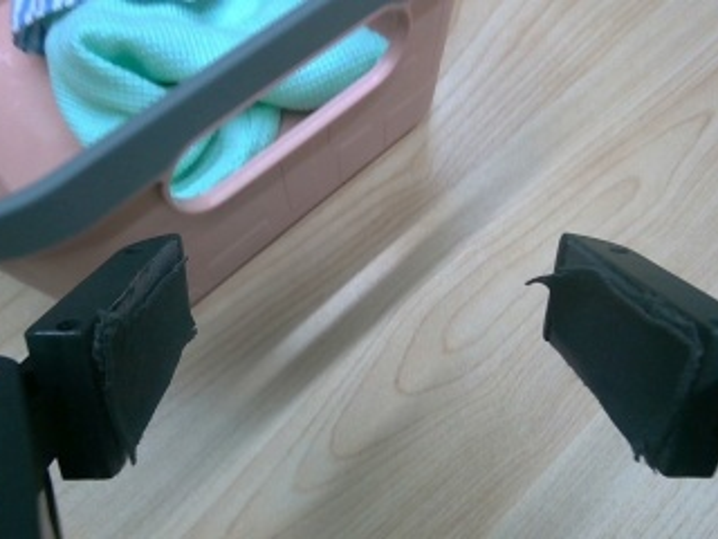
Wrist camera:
[request] Does the camera see the surface at (232, 84) at a greater distance than the green cloth at pixel (151, 61)?
[reply] No.
[request] Please compute the straight-line distance between the surface at (43, 234) and the green cloth at pixel (151, 61). Measure in inches. Round it.
[reply] ~4 in.
[request] depth of the surface at (274, 382)
Measure in inches. Round it.
[reply] ~7 in.
[request] Please report the distance between the lens and the surface at (43, 234). Measure in inches. Round it.
[reply] ~4 in.
[request] Estimate the distance from the camera to the surface at (43, 160). Measure in inches. Round it.
[reply] ~8 in.
[request] Please give distance of the surface at (665, 293) from the surface at (274, 382). Measure in inches. Round it.
[reply] ~5 in.
[request] What's the camera's distance to the surface at (665, 293) in inches? Round it.
[reply] ~3 in.
[request] For this image, determine the depth of the surface at (272, 466). Measure in inches. Round it.
[reply] ~6 in.
